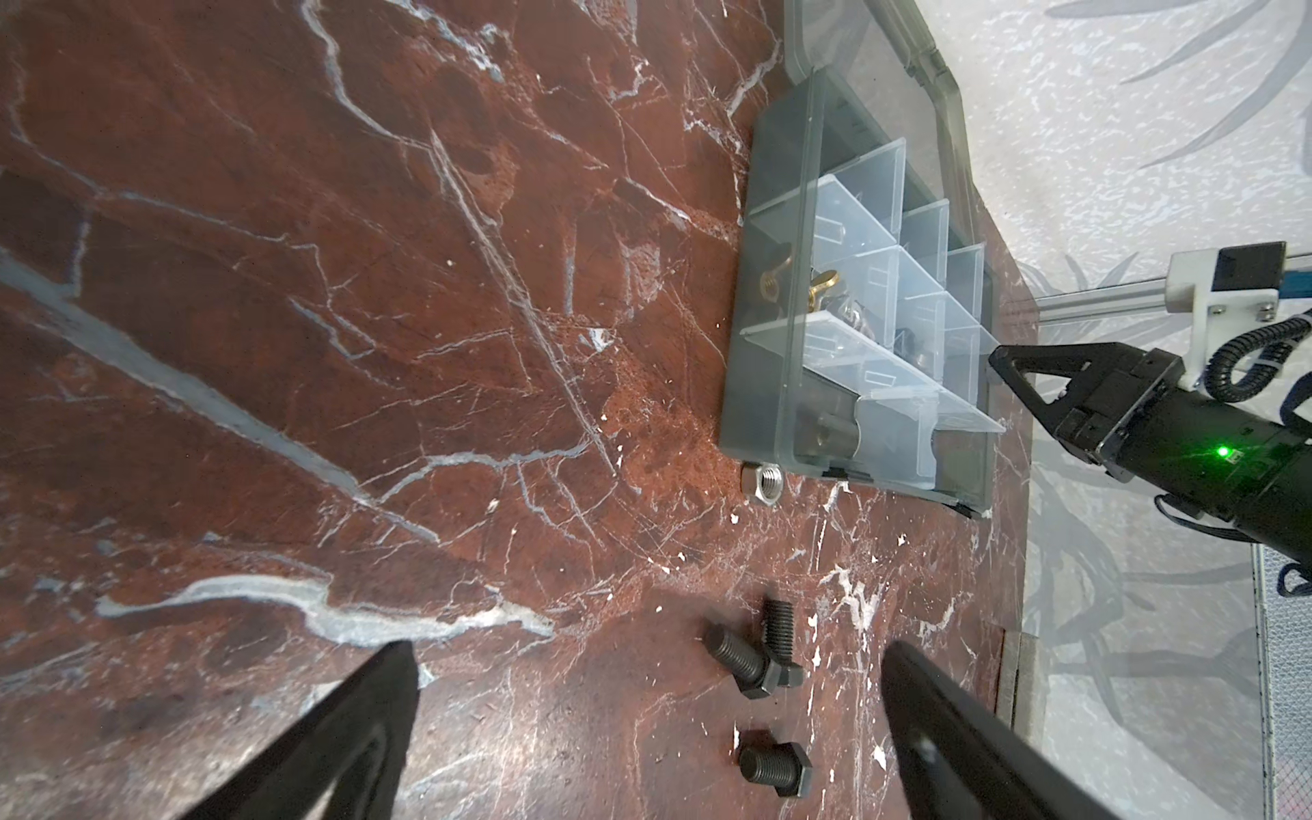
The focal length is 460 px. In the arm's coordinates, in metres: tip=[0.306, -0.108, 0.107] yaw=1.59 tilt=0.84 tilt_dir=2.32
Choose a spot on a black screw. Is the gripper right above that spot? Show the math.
Black screw: pixel (776, 636)
Going straight down, the gripper lands at: (475, 569)
Offset right in the picture ≈ 0.165 m
Offset up in the picture ≈ -0.061 m
Picture right, in the arm's axes = (cos(yaw), sin(yaw)) = (cos(1.59), sin(1.59)) = (-0.019, 1.000)
Picture up, in the arm's axes = (-sin(yaw), cos(yaw)) = (-1.000, -0.019)
Move = offset right · picture right + offset up · picture up = 0.165 · (-0.019, 1.000) + (-0.061) · (-1.000, -0.019) = (0.058, 0.166) m
Target = tip + move = (0.306, -0.108) + (0.058, 0.166) = (0.364, 0.058) m
Distance to move = √(0.058² + 0.166²) = 0.176 m
Lined up (within 0.02 m)? 0.176 ≥ 0.02, so no
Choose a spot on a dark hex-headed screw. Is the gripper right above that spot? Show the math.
Dark hex-headed screw: pixel (776, 767)
Going straight down, the gripper lands at: (475, 569)
Offset right in the picture ≈ 0.161 m
Offset up in the picture ≈ -0.125 m
Picture right, in the arm's axes = (cos(yaw), sin(yaw)) = (cos(1.59), sin(1.59)) = (-0.019, 1.000)
Picture up, in the arm's axes = (-sin(yaw), cos(yaw)) = (-1.000, -0.019)
Move = offset right · picture right + offset up · picture up = 0.161 · (-0.019, 1.000) + (-0.125) · (-1.000, -0.019) = (0.122, 0.163) m
Target = tip + move = (0.306, -0.108) + (0.122, 0.163) = (0.428, 0.055) m
Distance to move = √(0.122² + 0.163²) = 0.204 m
Lined up (within 0.02 m)? 0.204 ≥ 0.02, so no
